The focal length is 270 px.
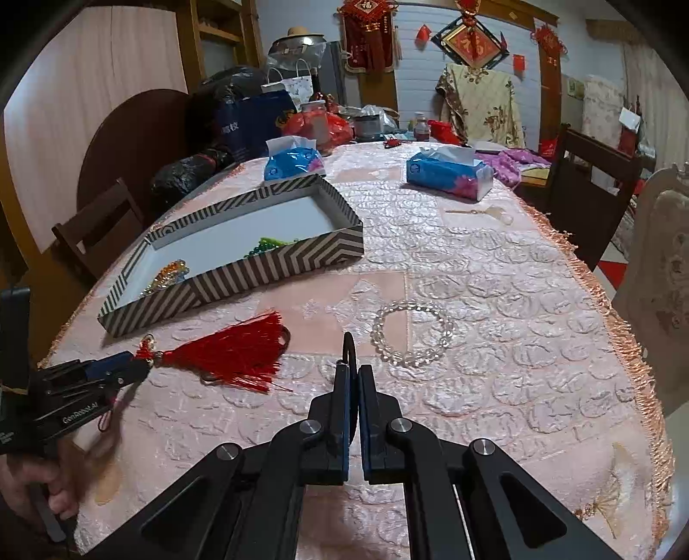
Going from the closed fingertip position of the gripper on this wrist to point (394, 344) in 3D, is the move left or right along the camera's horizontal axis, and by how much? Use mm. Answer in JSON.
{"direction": "right", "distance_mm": 34}

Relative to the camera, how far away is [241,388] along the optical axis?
17.7 centimetres

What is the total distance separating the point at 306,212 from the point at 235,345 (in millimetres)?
248

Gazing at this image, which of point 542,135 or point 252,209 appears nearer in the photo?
point 252,209

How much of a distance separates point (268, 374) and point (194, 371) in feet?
0.231

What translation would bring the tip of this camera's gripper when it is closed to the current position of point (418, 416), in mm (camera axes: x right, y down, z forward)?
(43, 31, 19)

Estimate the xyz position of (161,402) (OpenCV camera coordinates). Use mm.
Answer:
(-154, 80, 171)

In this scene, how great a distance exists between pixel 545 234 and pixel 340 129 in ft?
2.240

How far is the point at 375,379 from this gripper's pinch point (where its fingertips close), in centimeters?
4.8

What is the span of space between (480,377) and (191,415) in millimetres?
210

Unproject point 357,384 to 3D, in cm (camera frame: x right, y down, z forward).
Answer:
(0.5, 3.4, 11.4)

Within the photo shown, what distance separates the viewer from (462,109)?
1.943 m

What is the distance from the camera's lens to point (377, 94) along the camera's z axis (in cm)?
203.2

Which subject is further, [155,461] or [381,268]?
[381,268]

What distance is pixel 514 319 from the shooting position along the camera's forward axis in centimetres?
19.0

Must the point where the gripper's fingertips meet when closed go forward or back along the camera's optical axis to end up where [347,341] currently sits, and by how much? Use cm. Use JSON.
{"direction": "forward", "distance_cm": 3.6}

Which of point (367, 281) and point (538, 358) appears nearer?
point (538, 358)

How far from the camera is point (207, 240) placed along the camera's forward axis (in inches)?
14.32

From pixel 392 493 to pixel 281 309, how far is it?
0.570 ft

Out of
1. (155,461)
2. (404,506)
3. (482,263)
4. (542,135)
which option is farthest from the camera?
(542,135)

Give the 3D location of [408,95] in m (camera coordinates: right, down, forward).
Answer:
(0.626, -2.140, 2.018)

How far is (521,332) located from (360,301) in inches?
5.47

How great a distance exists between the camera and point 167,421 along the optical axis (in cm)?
15.8

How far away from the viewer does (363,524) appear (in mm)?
105

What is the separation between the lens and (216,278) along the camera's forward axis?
23.4 centimetres

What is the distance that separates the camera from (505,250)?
0.258 m

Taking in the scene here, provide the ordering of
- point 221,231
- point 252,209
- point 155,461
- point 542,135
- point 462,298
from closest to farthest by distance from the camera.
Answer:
point 155,461, point 462,298, point 221,231, point 252,209, point 542,135
